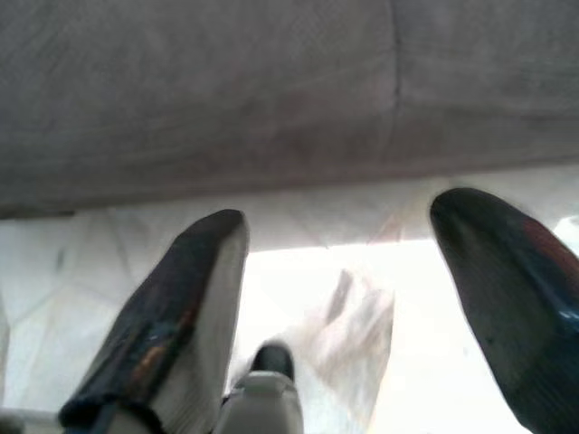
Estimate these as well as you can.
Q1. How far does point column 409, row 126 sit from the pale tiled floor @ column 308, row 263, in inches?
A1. 13.6 inches.

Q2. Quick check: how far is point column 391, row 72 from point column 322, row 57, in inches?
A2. 2.6 inches.

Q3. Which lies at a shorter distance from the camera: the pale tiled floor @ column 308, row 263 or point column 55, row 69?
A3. Point column 55, row 69.

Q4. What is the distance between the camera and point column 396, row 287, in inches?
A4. 25.3 inches.

